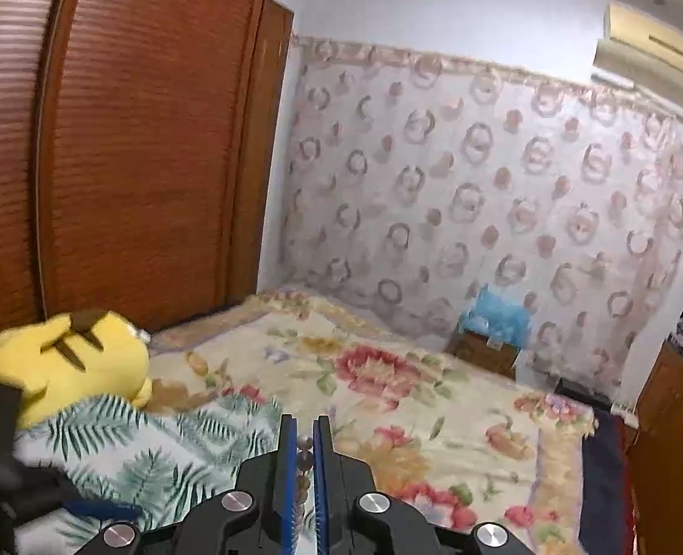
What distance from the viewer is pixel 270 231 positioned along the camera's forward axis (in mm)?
2391

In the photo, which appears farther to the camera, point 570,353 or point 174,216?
point 570,353

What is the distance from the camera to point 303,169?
223.0 cm

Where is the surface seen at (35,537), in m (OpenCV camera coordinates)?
(-0.286, 0.233, 0.199)

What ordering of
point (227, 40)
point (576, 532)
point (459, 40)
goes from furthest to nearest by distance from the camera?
point (459, 40)
point (227, 40)
point (576, 532)

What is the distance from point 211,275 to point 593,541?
4.780ft

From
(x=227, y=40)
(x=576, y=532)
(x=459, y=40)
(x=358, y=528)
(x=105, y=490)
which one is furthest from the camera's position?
(x=459, y=40)

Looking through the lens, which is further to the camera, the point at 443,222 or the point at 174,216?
the point at 443,222

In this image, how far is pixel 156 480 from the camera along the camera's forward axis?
0.32m

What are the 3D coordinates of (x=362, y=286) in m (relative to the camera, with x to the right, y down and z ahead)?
(0.120, 0.053, 2.212)

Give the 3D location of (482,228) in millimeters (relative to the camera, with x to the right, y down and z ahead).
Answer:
(736, -271, 1872)

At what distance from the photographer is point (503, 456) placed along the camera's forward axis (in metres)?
0.85

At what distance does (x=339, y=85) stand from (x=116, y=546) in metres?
2.31

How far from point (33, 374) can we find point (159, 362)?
0.38m

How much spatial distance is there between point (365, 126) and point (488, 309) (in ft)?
3.92

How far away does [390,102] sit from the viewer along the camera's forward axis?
1933mm

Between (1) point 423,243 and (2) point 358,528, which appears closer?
(2) point 358,528

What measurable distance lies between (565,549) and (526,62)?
204.4 cm

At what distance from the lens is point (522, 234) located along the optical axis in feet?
5.86

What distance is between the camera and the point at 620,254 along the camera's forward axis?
1.53 metres

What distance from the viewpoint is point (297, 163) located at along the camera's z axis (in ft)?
7.33

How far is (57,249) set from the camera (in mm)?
745

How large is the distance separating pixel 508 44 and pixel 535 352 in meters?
1.65
